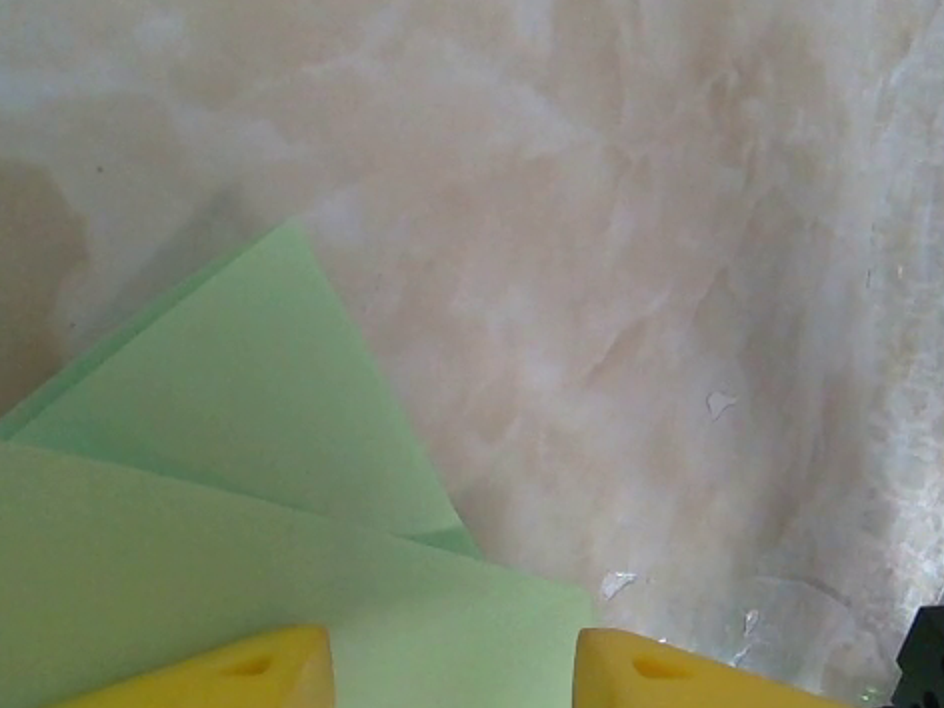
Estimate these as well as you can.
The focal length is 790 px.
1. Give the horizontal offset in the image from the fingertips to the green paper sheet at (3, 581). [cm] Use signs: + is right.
-3.8
